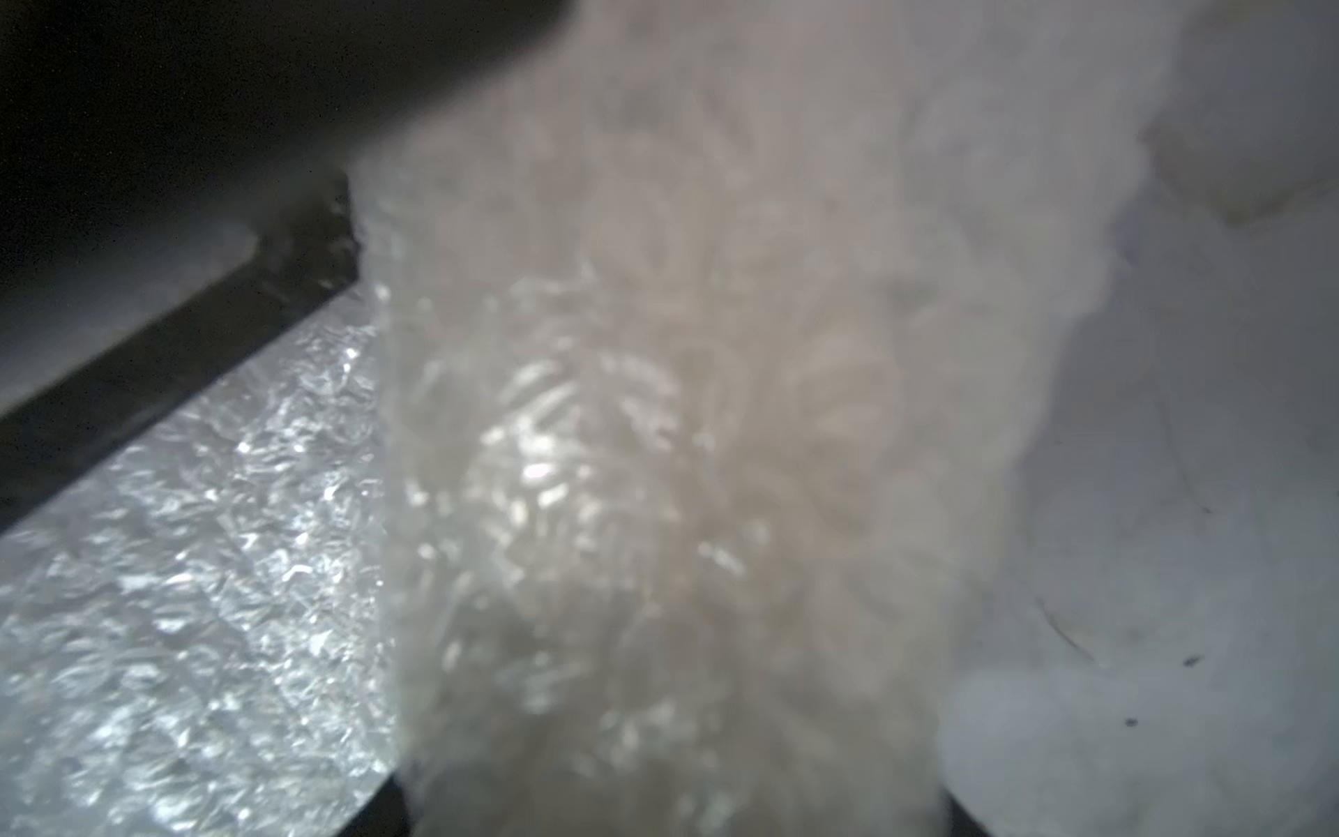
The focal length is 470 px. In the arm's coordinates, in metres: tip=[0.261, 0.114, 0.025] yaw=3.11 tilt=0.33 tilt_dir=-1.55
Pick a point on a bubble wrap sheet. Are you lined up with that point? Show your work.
Bubble wrap sheet: at (192, 690)
Spot straight below the gripper: (665, 637)
Offset right in the image ≈ -0.113 m
Offset up in the image ≈ -0.014 m
Image right, in the arm's axes = (cos(yaw), sin(yaw)) = (cos(3.11), sin(3.11)) = (-1.000, 0.032)
Image up, in the arm's axes = (-sin(yaw), cos(yaw)) = (-0.032, -1.000)
Move = offset right · image right + offset up · image up = -0.113 · (-1.000, 0.032) + (-0.014) · (-0.032, -1.000) = (0.113, 0.010) m
Goal = tip + move = (0.261, 0.114) + (0.113, 0.010) = (0.374, 0.124) m
Length of the move = √(0.113² + 0.010²) = 0.113 m
Lined up (within 0.02 m)? 0.113 ≥ 0.02, so no
